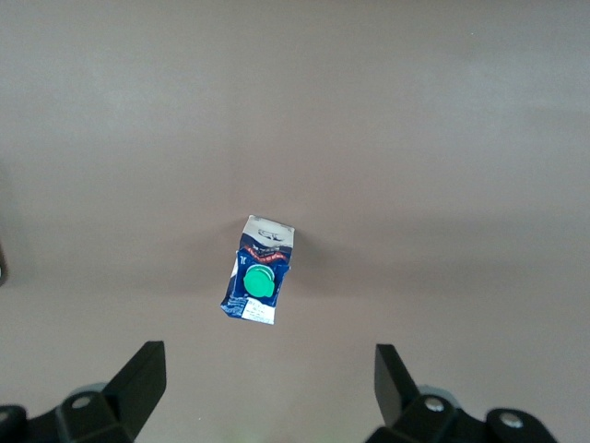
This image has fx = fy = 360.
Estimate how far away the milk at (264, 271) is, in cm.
39.5
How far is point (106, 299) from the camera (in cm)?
59.8
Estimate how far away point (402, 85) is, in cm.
52.6
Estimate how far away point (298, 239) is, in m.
0.577
